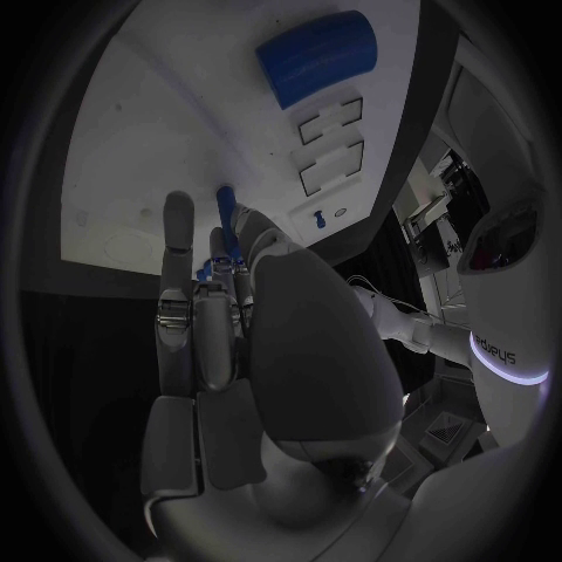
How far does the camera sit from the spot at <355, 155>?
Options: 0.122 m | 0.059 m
0.122 m
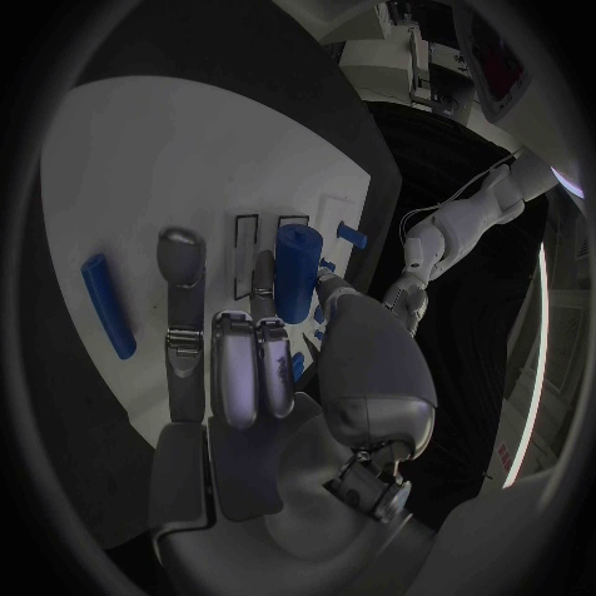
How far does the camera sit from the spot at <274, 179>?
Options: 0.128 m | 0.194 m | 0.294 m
0.128 m
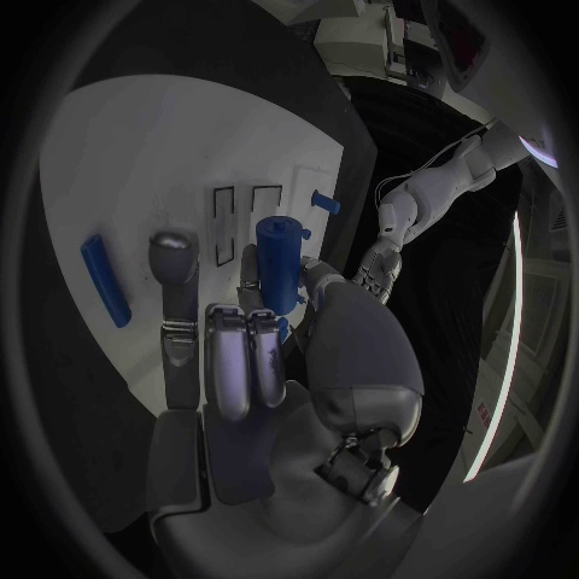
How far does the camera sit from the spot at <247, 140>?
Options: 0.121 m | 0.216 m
0.121 m
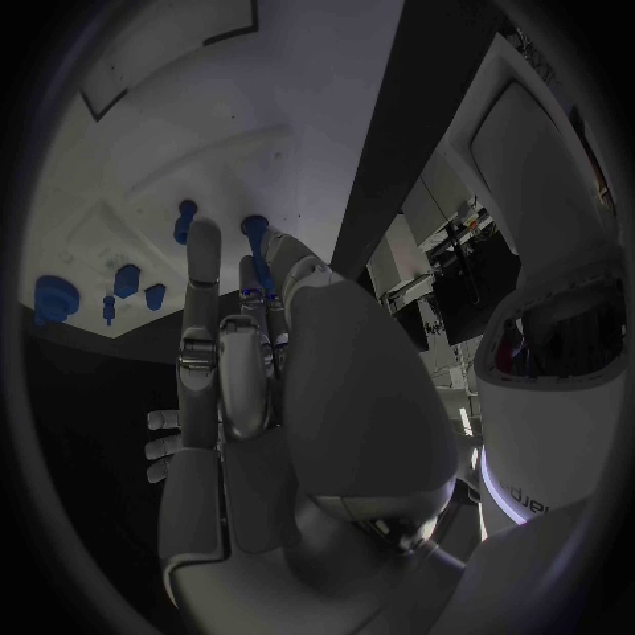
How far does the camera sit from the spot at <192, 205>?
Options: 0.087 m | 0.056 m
0.087 m
